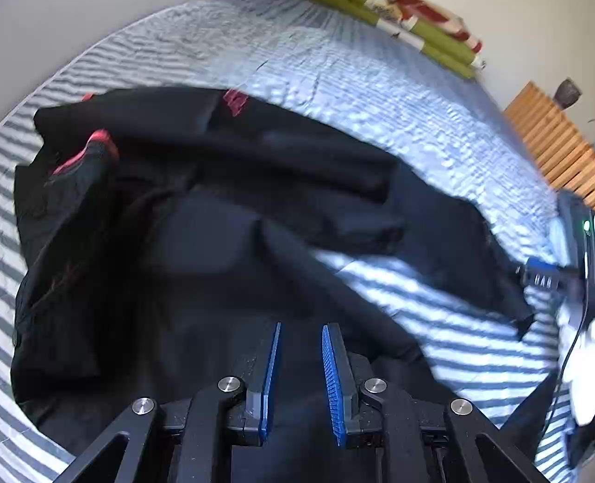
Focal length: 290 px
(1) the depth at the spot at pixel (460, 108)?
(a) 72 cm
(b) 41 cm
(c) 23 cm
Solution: (a)
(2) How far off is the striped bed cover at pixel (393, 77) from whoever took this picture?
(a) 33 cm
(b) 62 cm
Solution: (b)
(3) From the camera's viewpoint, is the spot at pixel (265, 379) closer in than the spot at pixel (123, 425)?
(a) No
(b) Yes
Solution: (a)
